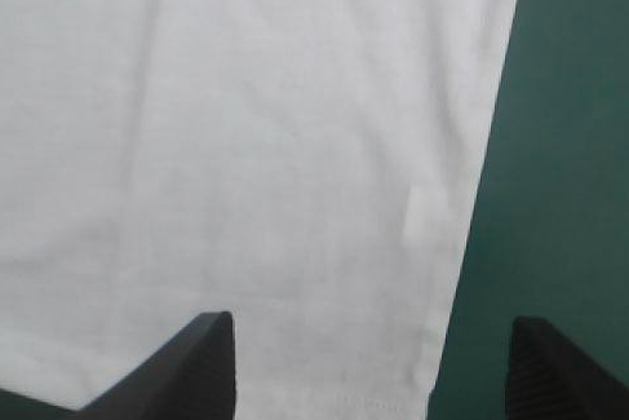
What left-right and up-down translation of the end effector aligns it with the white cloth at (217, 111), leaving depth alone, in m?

left by 0.056 / up by 0.018

